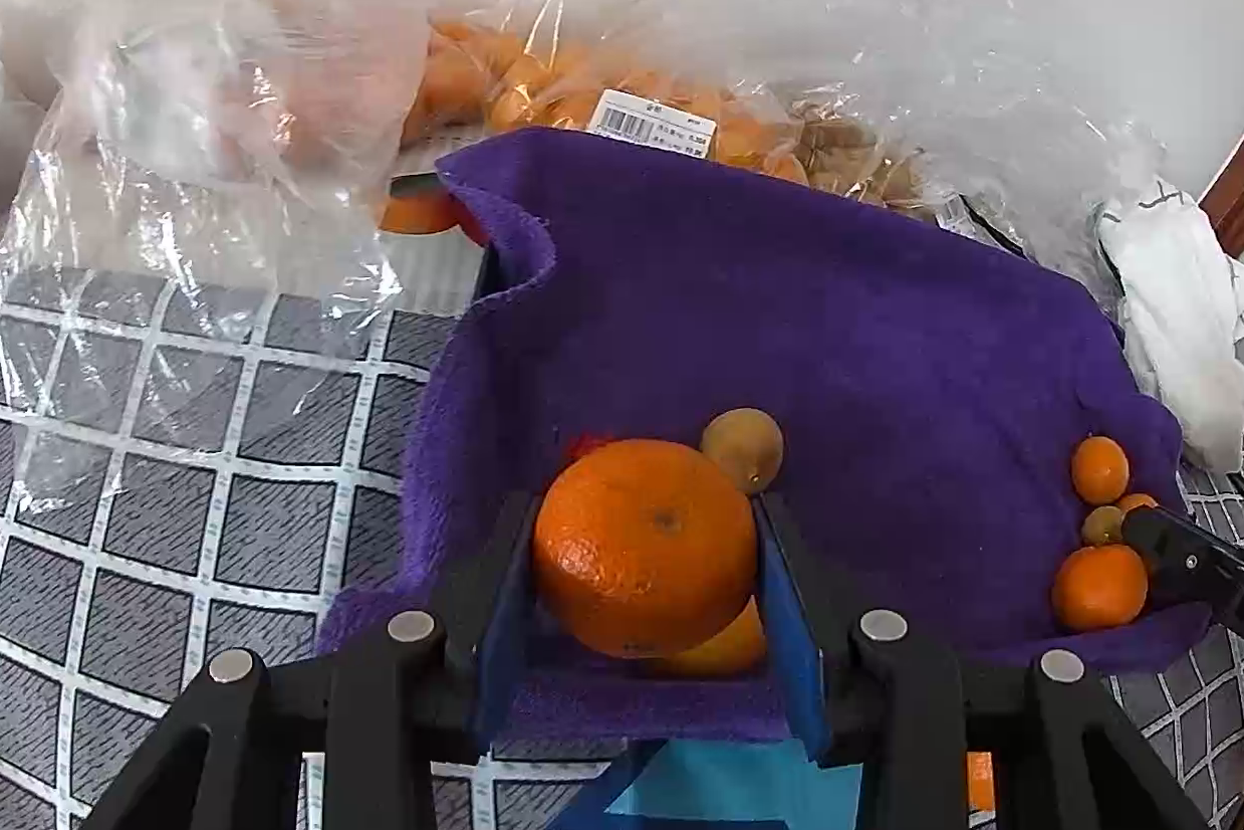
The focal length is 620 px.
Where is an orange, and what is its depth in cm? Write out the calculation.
Pixel: (641, 536)
Endpoints: (532, 548), (755, 548)
Size in the image = 755 - 532 = 223 px
Physical size ≈ 3.8 cm
Depth = focal length * physical size / size in the image = 620 * 3.8 / 223 = 10.6 cm
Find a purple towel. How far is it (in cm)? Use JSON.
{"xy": [931, 377], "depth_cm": 25.6}
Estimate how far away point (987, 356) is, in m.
0.279
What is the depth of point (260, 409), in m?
0.165
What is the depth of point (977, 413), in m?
0.250
